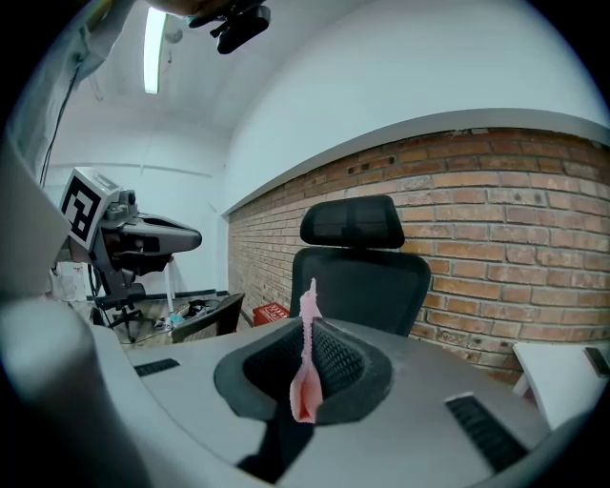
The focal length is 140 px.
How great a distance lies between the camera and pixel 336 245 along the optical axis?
595mm

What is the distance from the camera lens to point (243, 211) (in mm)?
1979

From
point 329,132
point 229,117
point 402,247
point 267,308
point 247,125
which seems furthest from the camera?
point 229,117

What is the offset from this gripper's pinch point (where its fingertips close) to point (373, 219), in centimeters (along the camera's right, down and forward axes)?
(22.9, -12.4, 34.5)

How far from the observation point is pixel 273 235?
131.3 cm

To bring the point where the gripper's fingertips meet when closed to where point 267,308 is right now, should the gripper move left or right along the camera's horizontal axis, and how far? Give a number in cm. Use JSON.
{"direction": "left", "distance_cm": 31.1}

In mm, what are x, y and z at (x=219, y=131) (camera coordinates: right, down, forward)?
(-1954, -2483, 2488)

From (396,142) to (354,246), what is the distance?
1.820ft

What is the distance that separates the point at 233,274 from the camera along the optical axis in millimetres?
2235

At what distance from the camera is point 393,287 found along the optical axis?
1.460ft

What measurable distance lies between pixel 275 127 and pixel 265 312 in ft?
5.258

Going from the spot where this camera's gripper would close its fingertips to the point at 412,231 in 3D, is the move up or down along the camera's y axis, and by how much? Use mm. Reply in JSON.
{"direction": "up", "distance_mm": 94}

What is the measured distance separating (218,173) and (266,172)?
219.6 cm

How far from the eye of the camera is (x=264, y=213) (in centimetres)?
146.8

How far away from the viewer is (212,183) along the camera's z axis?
2490 millimetres

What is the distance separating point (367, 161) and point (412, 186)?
27.3 centimetres

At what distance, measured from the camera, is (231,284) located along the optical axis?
2.382m

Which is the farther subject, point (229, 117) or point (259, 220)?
point (229, 117)

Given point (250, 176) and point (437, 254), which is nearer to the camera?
point (437, 254)

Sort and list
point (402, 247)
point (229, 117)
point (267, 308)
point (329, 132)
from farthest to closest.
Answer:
point (229, 117)
point (267, 308)
point (329, 132)
point (402, 247)

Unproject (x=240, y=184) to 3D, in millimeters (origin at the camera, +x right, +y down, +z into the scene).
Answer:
(-839, -724, 1681)

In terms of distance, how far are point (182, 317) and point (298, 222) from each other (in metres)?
2.011

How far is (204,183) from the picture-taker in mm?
2393

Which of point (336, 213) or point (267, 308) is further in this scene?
point (267, 308)

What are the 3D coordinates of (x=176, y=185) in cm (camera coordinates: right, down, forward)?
(-240.1, -103.3, 203.8)

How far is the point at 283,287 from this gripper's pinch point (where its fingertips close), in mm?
1109

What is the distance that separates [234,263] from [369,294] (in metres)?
2.209
